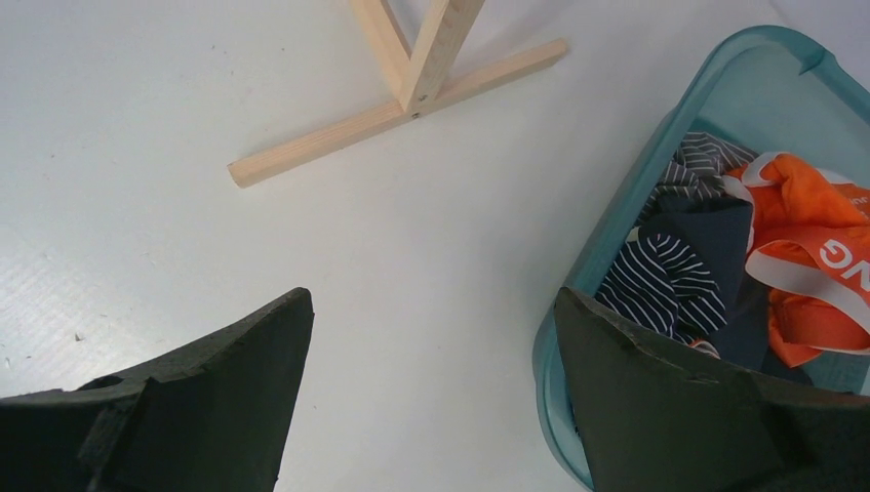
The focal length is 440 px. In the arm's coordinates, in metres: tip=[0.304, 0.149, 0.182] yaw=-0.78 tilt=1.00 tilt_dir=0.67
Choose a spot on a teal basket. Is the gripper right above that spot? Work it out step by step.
Teal basket: at (772, 96)
Where the gripper would land: (389, 292)
Error right in the picture ≈ 0.309 m
Error up in the picture ≈ 0.161 m
Picture right, in the arm's axes = (cos(yaw), sin(yaw)) = (cos(-0.78), sin(-0.78)) = (0.711, -0.703)
Picture up, in the arm's axes = (-sin(yaw), cos(yaw)) = (0.703, 0.711)
Move = error right * picture right + error up * picture up = 0.309 * (0.711, -0.703) + 0.161 * (0.703, 0.711) = (0.333, -0.103) m
New position = tip + move = (0.304, 0.149) + (0.333, -0.103) = (0.637, 0.046) m
Distance to move = sqrt(0.333^2 + (-0.103)^2) = 0.349 m
Lined up (within 0.02 m)? 0.349 >= 0.02, so no
